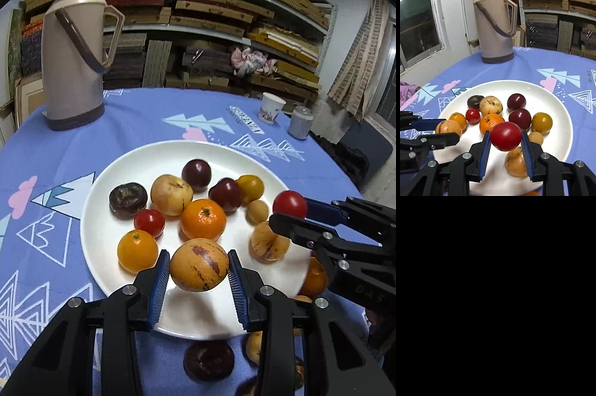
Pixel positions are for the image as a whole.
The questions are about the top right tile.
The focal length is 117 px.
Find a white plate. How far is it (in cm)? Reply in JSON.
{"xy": [551, 107], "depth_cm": 22.5}
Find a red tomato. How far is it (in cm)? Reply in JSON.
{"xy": [506, 136], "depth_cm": 10.2}
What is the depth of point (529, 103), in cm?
25.8
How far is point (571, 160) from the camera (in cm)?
15.9
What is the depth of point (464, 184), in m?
0.051
